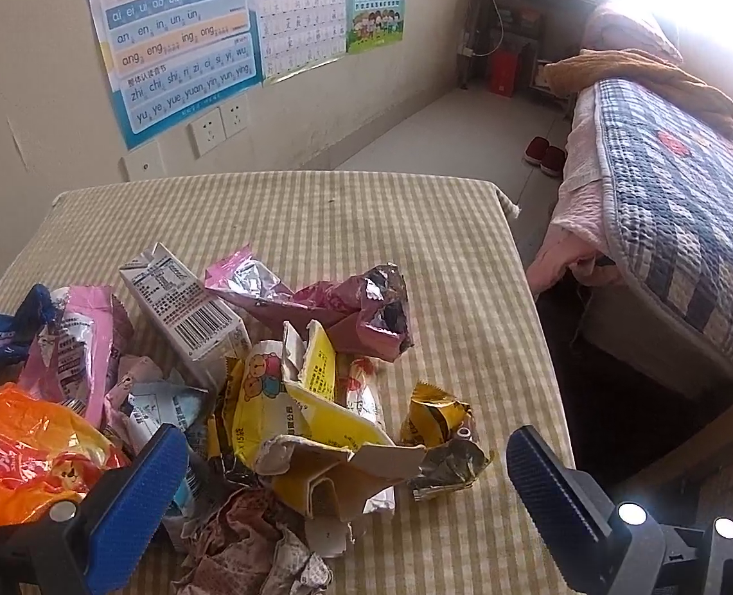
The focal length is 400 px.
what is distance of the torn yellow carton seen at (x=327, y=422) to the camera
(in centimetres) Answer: 17.0 centimetres
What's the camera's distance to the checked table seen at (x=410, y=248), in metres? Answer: 0.331 metres
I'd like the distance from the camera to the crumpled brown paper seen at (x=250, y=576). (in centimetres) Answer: 11.8 centimetres
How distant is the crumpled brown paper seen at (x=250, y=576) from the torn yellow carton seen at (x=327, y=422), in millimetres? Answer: 77 millimetres
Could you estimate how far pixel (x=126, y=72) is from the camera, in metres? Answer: 0.535 metres
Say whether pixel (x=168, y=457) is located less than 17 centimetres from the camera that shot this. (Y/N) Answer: Y
